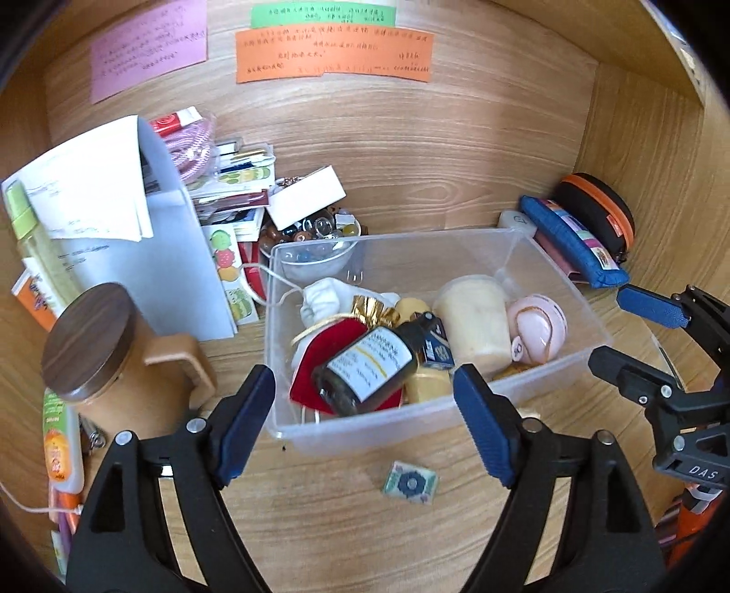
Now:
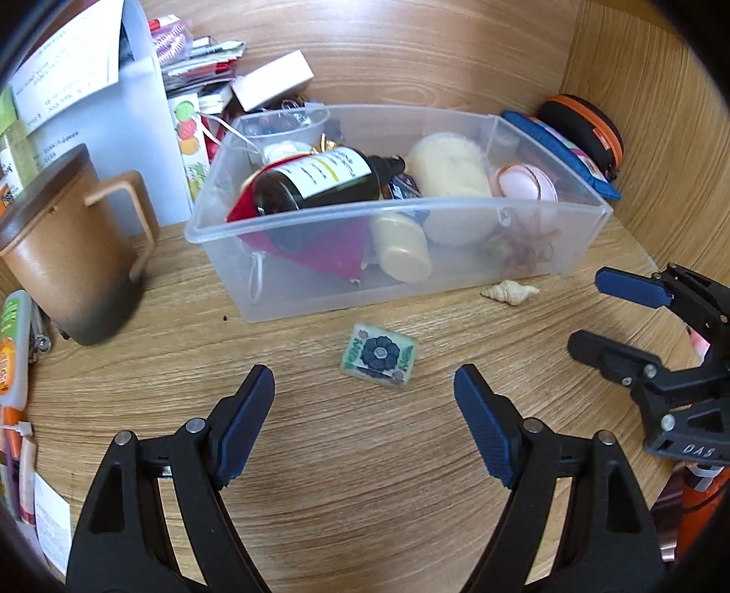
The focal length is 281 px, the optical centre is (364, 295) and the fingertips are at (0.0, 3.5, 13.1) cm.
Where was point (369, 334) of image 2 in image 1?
[403, 469]
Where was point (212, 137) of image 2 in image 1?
[250, 262]
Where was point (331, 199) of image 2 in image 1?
[381, 391]
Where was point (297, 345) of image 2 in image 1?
[347, 473]
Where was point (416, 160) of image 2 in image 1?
[445, 306]
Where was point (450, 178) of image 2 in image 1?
[475, 333]
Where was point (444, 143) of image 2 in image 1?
[471, 289]
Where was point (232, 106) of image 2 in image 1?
[265, 221]
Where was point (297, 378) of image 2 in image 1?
[348, 498]
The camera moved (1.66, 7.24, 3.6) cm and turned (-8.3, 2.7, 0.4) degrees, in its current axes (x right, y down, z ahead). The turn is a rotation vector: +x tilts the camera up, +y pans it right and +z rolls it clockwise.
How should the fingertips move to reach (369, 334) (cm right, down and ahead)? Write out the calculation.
In image 1: (403, 469)
Lens distortion: too large to triangulate
Depth by eye ~ 14.1 cm
Right of the camera = (x - centre x) * depth / focal length = (369 - 364) * 14.1 / 281 = 0.3 cm
Down from the camera = (y - centre y) * depth / focal length = (334 - 295) * 14.1 / 281 = 2.0 cm
From the fingertips = (right, down, depth) - fingertips = (0.3, 2.0, 14.1) - (0.0, 3.5, 13.1) = (0.3, -1.5, 1.0) cm
Between the fingers? maybe
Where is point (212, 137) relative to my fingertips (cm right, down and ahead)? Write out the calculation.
In image 1: (250, 262)
Lens distortion: too large to triangulate
Depth by eye ~ 17.8 cm
Right of the camera ~ -12.4 cm
Down from the camera ~ -13.0 cm
From the fingertips = (right, down, depth) - fingertips = (-12.4, -13.0, 17.8) - (0.0, 3.5, 13.1) = (-12.4, -16.5, 4.7) cm
Between the fingers? no
